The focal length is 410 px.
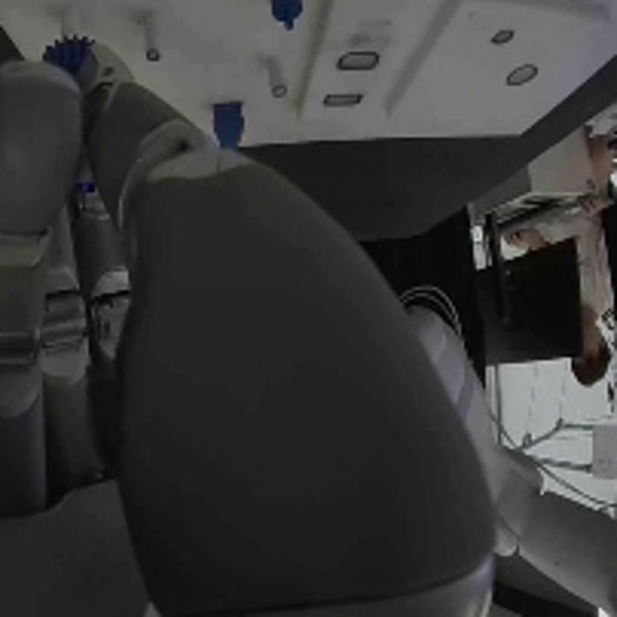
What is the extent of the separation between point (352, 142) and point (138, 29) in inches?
8.25

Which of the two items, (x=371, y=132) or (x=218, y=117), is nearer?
(x=218, y=117)

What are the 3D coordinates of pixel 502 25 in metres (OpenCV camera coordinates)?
(0.113, -0.114, 0.195)

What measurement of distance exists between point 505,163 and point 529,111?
135 millimetres

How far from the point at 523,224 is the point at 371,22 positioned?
1.886 metres

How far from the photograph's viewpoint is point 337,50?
201 mm

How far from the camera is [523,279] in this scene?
1.623 metres

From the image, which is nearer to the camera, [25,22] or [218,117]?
[25,22]

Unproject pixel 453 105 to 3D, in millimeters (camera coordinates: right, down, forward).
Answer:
(111, -112, 283)

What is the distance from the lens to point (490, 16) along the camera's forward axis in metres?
0.187

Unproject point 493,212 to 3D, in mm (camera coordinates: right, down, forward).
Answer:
(807, -299, 1710)

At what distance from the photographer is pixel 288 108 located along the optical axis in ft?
0.876

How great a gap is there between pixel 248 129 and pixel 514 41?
0.608 ft

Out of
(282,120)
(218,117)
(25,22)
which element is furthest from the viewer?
(282,120)

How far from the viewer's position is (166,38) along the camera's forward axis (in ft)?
0.579

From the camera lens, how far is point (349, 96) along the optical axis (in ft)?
0.811

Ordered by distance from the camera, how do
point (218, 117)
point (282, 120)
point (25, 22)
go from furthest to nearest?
1. point (282, 120)
2. point (218, 117)
3. point (25, 22)

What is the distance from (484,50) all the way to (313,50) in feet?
0.335

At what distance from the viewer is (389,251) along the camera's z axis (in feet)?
5.443

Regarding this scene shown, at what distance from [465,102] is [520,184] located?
55.26 inches

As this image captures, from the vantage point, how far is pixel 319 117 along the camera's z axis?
0.879ft

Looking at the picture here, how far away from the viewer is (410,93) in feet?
0.830
